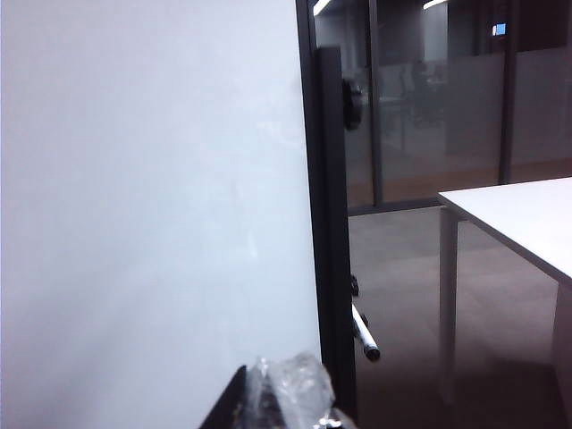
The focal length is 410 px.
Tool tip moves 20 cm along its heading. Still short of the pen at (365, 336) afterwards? yes
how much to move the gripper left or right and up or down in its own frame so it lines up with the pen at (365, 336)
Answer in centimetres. right by 8.6 cm and down by 26.7 cm
